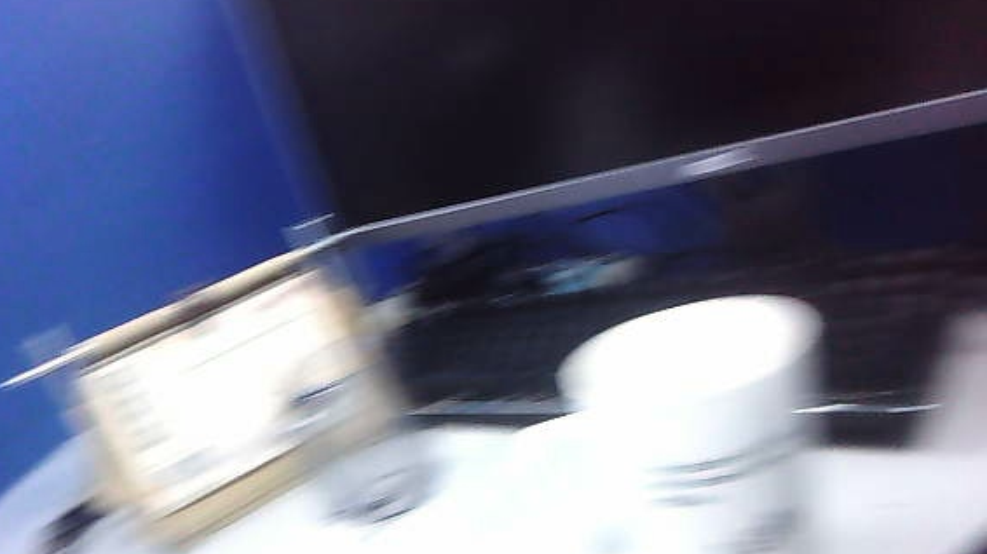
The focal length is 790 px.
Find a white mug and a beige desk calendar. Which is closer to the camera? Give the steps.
White mug: at (667, 370), depth ~ 33.5 cm
Beige desk calendar: at (187, 387), depth ~ 57.2 cm
Compare the depths: 33.5 < 57.2
Answer: white mug
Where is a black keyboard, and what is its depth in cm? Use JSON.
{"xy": [476, 361], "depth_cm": 58.9}
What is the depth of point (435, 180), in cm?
57.5
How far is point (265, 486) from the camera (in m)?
0.581
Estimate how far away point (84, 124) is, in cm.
74.2
